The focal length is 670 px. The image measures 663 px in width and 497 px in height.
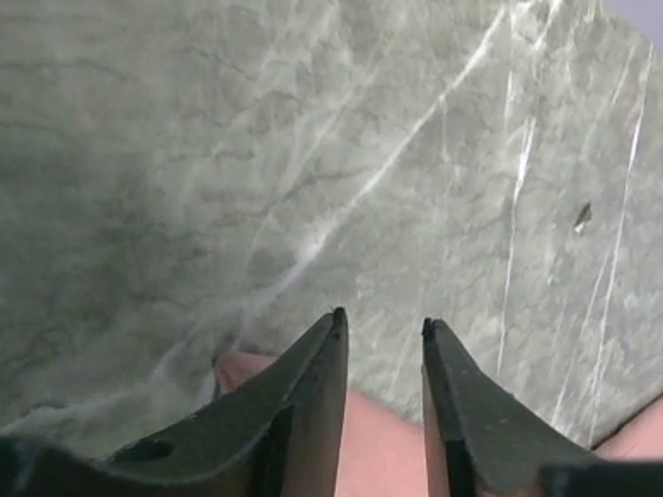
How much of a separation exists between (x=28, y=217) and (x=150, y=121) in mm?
32

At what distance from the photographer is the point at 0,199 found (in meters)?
0.133

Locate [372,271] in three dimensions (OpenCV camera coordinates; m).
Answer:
(0.013, 0.007, 0.207)

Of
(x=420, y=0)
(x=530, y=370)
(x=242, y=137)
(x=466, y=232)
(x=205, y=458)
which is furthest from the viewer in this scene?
(x=530, y=370)

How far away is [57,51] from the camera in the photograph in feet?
0.440

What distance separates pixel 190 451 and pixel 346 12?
135 millimetres

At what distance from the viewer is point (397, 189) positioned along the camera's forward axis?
20.6 centimetres

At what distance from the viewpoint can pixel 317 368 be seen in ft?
0.359

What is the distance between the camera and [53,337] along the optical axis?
0.478 feet

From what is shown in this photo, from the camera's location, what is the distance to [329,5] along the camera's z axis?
17.4 cm

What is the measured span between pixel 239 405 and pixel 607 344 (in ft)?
0.977

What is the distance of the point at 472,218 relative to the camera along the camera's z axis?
0.236 meters

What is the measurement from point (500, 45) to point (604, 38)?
0.077 m

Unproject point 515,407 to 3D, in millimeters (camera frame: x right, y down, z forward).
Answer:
(26, 22, 91)

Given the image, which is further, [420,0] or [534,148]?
[534,148]

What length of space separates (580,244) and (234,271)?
0.613 feet

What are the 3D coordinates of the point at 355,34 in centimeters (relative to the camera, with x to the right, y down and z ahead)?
(0.7, -5.8, 18.2)

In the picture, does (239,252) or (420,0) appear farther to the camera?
(420,0)

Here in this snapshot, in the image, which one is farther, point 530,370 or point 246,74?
point 530,370

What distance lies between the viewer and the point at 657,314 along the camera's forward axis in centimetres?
38.4

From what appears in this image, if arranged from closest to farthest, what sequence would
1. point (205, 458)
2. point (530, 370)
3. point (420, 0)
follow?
point (205, 458) < point (420, 0) < point (530, 370)

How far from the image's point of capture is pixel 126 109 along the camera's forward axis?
0.146m
